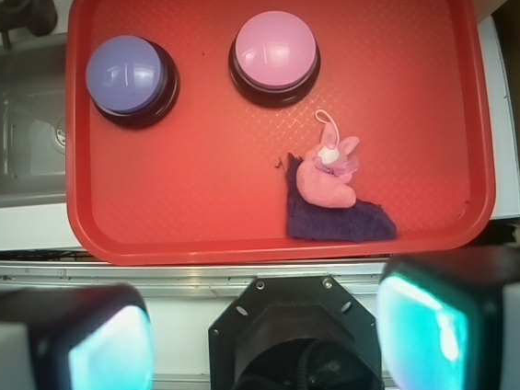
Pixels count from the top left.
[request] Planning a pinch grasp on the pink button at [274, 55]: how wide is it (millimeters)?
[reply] 74 mm
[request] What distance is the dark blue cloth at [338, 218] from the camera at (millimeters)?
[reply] 274 mm
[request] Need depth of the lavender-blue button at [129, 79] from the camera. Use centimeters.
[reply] 26.1 cm
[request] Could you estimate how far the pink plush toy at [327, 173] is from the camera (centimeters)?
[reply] 26.1 cm
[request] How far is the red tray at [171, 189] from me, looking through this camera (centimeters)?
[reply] 29.0 cm
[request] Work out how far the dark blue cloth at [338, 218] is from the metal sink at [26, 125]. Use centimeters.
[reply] 32.2 cm
